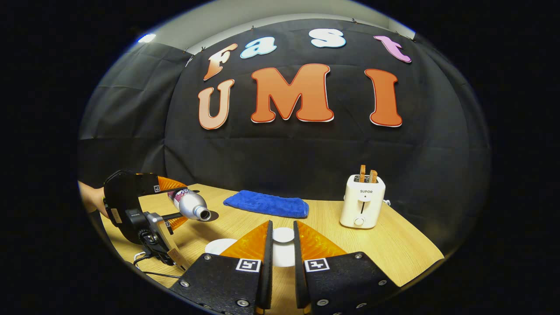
Query: Length of the straight line joining the cream toaster at x=362, y=201 and the white teacup lid at x=283, y=235 (millimetres)?
Result: 290
Query: Figure out whether the cream toaster at x=362, y=201 or the white teacup lid at x=283, y=235 is nearer the camera.
Result: white teacup lid
Query: Tell me which of the blue cloth at x=266, y=203 and point x=305, y=215 is more distant from the lens.
Result: blue cloth at x=266, y=203
Query: What's the distance to point x=268, y=165 from the camera position (millimetres)?
Result: 638
Query: Find which of point x=236, y=58 and point x=318, y=101 lies farther from the camera.
Result: point x=236, y=58
Query: At what distance from the camera does point x=194, y=132 appear (millimetres)?
Result: 767
